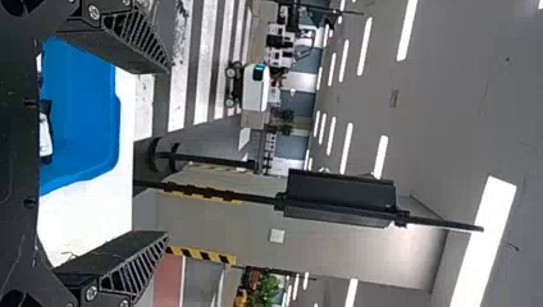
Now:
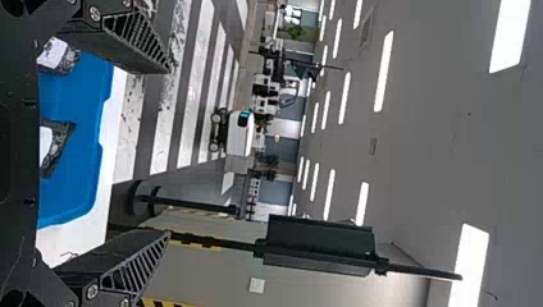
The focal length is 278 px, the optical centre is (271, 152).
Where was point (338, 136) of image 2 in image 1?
[357, 88]
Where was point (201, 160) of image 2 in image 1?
[217, 116]
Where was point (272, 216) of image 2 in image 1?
[291, 171]
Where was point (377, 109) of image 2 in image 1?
[400, 57]
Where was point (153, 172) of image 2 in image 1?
[170, 129]
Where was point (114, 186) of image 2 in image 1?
[135, 143]
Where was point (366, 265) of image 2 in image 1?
[387, 217]
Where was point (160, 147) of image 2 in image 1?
[176, 104]
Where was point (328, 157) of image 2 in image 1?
[346, 111]
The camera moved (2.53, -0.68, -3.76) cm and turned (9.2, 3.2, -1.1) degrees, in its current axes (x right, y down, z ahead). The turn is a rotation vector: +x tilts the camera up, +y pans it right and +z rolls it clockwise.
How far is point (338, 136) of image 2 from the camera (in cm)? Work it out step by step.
In image 1: (357, 88)
Lens distortion: small
Without the rotation = (357, 88) rotated by (-9.2, -3.2, 1.1) degrees = (339, 136)
Shift in x = 339 − 338 = 1 px, too small to triangulate
Estimated depth ≈ 674.8 cm
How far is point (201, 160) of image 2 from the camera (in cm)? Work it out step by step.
In image 1: (217, 116)
Lens distortion: small
Without the rotation = (217, 116) rotated by (-9.2, -3.2, 1.1) degrees = (201, 159)
Shift in y = 159 − 160 = -1 px, too small to triangulate
Estimated depth ≈ 449.5 cm
